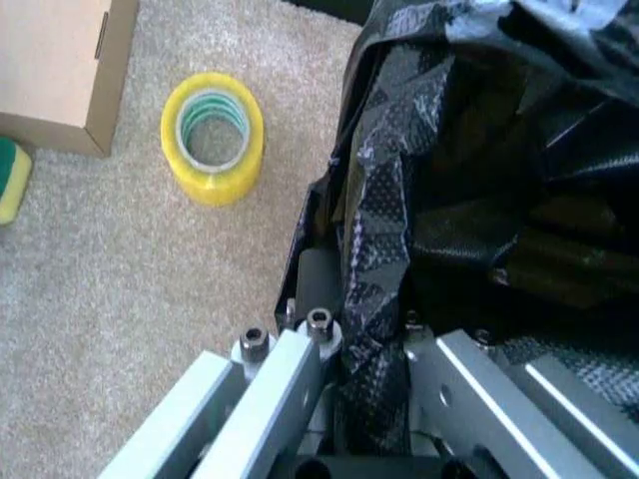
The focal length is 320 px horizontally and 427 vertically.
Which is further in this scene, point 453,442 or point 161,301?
point 161,301

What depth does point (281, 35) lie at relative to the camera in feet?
1.62

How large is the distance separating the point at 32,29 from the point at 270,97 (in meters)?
0.27

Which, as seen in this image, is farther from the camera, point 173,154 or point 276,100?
point 276,100

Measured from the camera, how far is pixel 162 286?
37.8cm

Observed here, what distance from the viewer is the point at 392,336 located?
0.09 metres

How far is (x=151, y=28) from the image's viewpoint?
0.45 metres

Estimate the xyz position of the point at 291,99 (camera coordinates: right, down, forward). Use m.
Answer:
(-0.036, -0.158, 0.476)

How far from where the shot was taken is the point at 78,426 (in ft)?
1.08

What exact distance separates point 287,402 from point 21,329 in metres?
0.40

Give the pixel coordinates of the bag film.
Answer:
(374, 330)

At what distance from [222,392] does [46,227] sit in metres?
0.40

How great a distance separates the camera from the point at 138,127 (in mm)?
415

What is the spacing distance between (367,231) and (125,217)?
0.38 meters

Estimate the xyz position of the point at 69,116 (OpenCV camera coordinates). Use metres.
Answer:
(-0.268, -0.103, 0.351)

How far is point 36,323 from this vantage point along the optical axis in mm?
342

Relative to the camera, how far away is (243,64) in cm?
47.0

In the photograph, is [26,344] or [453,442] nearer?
[453,442]
